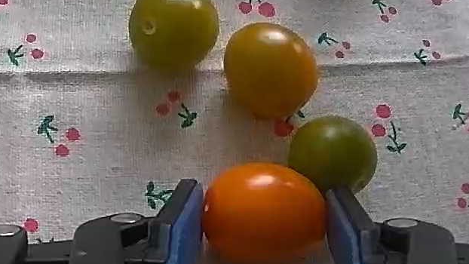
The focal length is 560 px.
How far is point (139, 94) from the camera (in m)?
0.179
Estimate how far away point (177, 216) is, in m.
0.117
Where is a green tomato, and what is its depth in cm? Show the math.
Location: (332, 151)
Endpoints: (300, 127), (370, 180)
Apparent span = √((370 - 300)² + (180 - 127)²) = 88 px
Physical span ≈ 2.7 cm
Distance = focal length × physical span / apparent span = 560 × 2.7 / 88 = 17.2 cm
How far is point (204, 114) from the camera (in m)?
0.183
